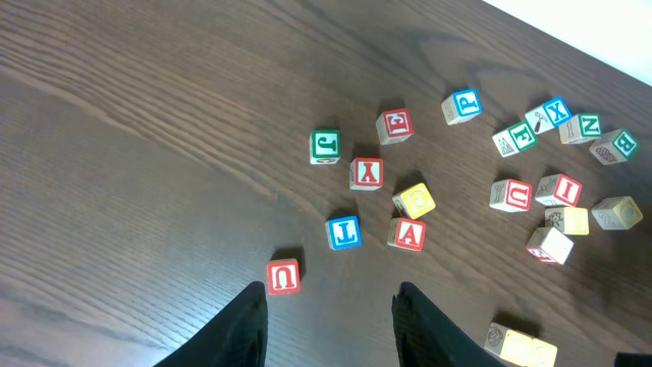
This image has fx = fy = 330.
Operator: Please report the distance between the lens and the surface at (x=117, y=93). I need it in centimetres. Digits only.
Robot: 35.9
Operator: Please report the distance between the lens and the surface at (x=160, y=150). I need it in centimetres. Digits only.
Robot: 35.6
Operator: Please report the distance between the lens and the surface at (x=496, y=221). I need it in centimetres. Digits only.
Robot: 39.2
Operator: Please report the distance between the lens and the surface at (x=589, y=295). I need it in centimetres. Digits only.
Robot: 39.4
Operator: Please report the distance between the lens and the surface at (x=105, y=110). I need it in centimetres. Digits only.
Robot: 35.5
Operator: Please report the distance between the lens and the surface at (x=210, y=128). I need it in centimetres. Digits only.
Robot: 36.6
